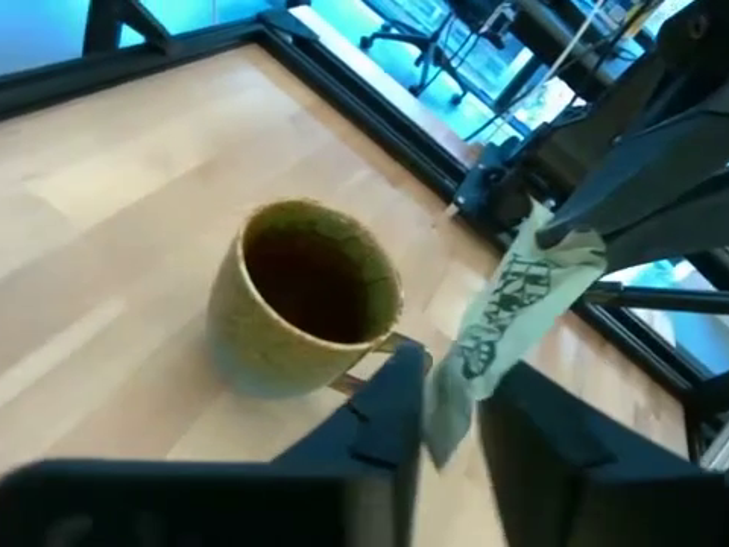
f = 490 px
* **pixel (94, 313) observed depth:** 31.1 centimetres
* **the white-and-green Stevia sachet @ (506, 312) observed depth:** 9.6 centimetres
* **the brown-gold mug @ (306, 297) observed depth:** 34.3 centimetres
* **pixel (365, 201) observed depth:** 52.0 centimetres
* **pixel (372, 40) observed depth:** 279.9 centimetres
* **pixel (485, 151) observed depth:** 70.1 centimetres
